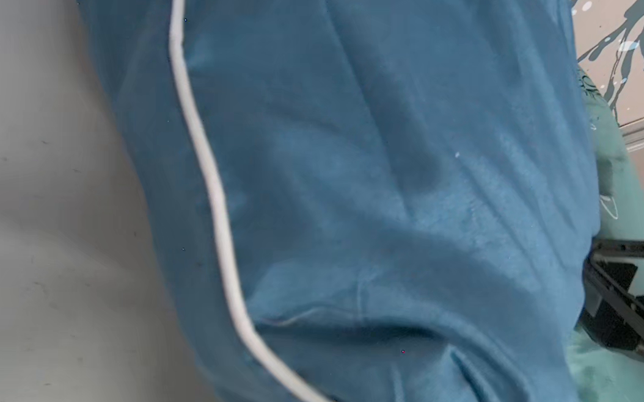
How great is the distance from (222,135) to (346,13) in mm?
49

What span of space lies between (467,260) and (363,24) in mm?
68

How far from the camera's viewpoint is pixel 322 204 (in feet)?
0.315

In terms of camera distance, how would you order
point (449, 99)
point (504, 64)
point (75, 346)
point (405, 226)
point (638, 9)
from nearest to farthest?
1. point (405, 226)
2. point (449, 99)
3. point (504, 64)
4. point (75, 346)
5. point (638, 9)

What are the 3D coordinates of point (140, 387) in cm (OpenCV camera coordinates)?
(-7.0, 7.1, 17.5)

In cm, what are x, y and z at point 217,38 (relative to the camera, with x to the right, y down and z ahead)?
(-2.5, -3.8, 12.0)

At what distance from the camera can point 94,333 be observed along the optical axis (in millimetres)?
171

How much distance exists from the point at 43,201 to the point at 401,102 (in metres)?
0.138

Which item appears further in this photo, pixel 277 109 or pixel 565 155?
pixel 565 155

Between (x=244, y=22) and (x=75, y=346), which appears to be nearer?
(x=244, y=22)

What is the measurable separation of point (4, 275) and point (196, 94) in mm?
100

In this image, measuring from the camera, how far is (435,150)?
104 mm

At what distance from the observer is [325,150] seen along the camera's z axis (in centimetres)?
10.2

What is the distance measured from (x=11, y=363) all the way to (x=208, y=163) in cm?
10.8

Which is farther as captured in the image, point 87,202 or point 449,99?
point 87,202

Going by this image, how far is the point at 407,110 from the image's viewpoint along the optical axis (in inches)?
4.26

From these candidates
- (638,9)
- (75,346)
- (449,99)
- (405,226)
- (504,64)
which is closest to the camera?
(405,226)

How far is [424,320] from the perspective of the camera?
8.7cm

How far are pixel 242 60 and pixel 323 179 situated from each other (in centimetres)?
3.9

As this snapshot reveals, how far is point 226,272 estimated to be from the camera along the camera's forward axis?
0.306 feet

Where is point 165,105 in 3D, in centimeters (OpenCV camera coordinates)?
(-3.6, -2.1, 11.5)

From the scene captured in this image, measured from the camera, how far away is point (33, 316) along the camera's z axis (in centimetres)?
16.1

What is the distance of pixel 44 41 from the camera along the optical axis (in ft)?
0.625
